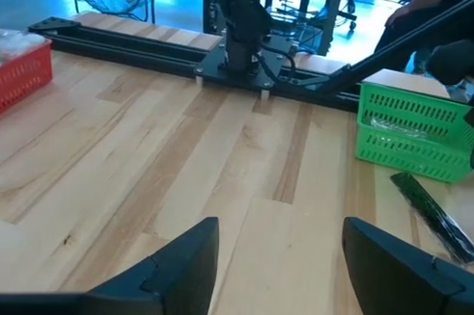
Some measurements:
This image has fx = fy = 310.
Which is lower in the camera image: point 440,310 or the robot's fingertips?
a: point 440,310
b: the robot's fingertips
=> a
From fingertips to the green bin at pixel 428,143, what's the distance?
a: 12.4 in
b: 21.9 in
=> a
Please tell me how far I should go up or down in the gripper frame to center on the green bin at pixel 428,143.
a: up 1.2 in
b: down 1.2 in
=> b
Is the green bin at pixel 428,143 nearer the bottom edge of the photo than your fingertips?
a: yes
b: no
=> b
